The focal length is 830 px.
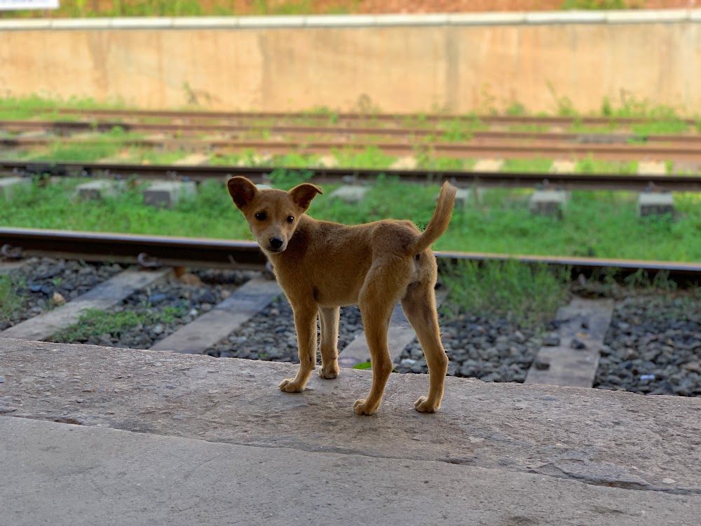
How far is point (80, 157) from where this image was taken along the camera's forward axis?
1155 cm

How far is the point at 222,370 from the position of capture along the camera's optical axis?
3.97 m

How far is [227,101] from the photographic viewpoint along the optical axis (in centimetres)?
1717

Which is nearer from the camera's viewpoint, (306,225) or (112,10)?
(306,225)

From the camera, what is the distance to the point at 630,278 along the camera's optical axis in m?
6.07

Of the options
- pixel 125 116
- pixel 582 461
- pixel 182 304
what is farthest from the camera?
pixel 125 116

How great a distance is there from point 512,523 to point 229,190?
1662mm

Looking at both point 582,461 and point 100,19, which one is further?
point 100,19

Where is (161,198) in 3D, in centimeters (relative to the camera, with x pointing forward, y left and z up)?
(891, 202, 69)

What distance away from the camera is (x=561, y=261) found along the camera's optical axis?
612 centimetres

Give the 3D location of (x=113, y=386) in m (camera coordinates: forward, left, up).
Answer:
(3.75, 1.07, -0.56)

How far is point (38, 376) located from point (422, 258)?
6.32 feet

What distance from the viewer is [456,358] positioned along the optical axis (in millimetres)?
4984

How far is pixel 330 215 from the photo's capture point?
8008mm

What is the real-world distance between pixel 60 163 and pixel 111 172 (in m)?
0.79

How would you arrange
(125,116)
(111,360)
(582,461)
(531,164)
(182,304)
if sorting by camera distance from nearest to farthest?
1. (582,461)
2. (111,360)
3. (182,304)
4. (531,164)
5. (125,116)

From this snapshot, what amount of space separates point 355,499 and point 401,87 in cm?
1393

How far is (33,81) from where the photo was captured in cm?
1858

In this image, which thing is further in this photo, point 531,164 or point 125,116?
point 125,116

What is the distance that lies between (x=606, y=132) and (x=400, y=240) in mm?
10355

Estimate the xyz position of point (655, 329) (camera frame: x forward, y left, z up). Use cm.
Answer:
(535, -196, -43)

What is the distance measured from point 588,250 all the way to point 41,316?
424 cm

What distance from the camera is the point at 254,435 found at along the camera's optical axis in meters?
3.23
